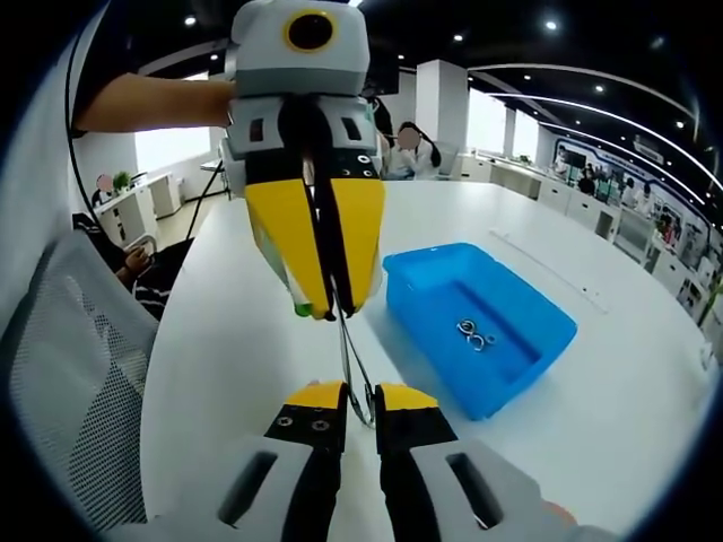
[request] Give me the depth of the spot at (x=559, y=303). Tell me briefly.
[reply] The depth of the spot at (x=559, y=303) is 24.9 cm.
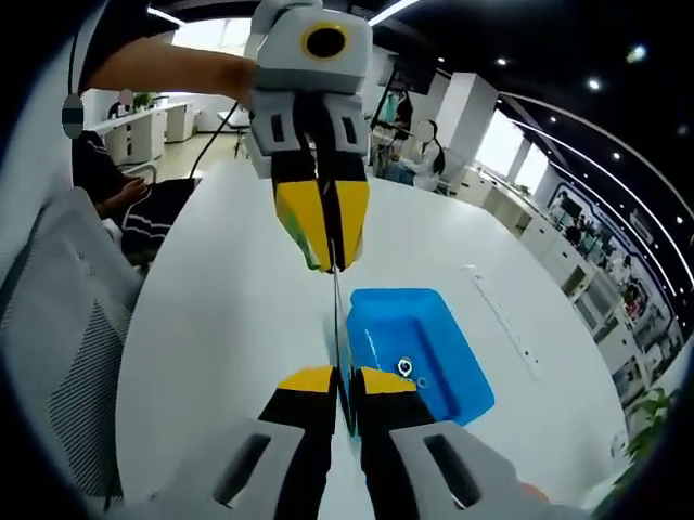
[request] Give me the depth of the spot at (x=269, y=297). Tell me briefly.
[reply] The depth of the spot at (x=269, y=297) is 26.5 cm.
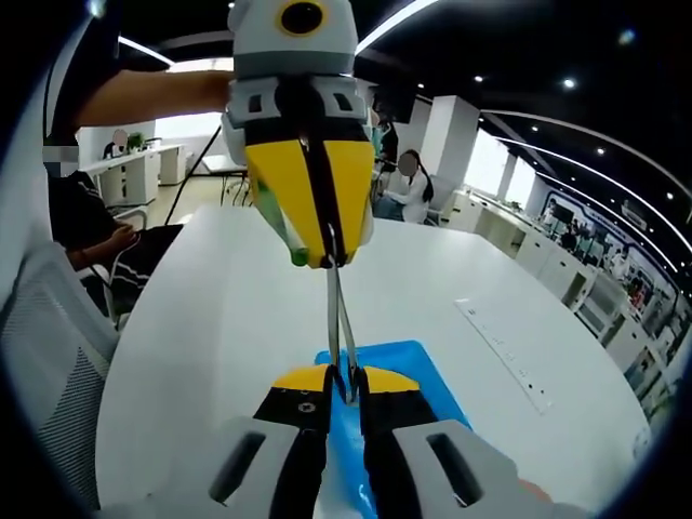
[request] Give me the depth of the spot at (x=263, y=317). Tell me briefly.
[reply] The depth of the spot at (x=263, y=317) is 29.4 cm.
